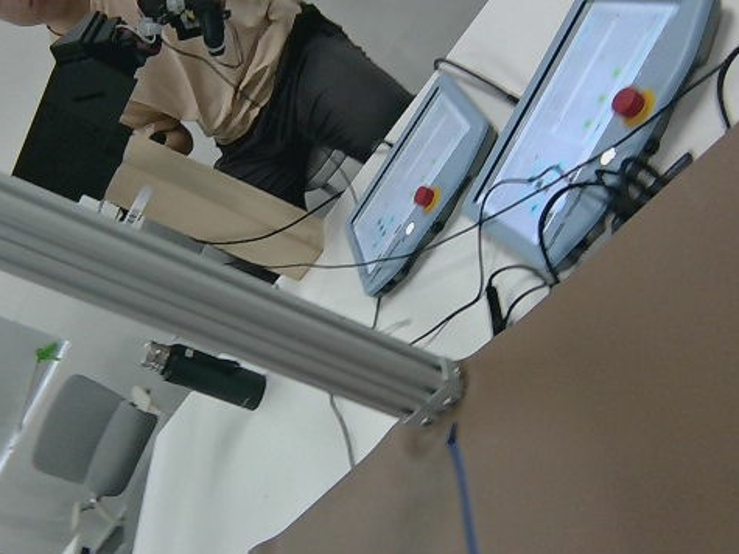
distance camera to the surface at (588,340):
530 mm.
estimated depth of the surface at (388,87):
1429 mm.
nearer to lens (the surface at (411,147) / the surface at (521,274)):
The surface at (521,274).
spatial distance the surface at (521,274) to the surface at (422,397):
229 mm.
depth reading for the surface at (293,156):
1662 mm.
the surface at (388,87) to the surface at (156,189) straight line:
509 mm.
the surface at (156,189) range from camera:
1222 mm.
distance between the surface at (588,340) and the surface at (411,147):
622 mm.
